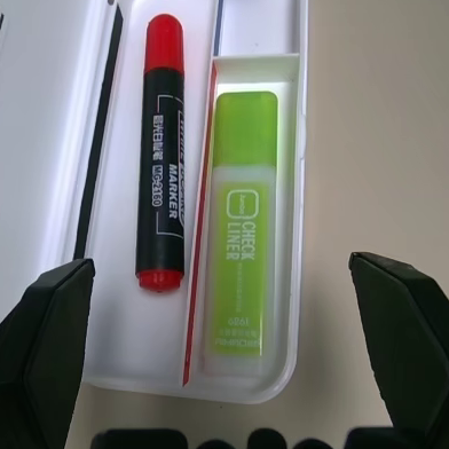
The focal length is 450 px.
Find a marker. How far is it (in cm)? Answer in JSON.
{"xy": [159, 241], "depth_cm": 16.7}
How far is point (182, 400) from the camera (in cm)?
16.2
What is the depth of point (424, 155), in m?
0.18
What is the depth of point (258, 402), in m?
0.16
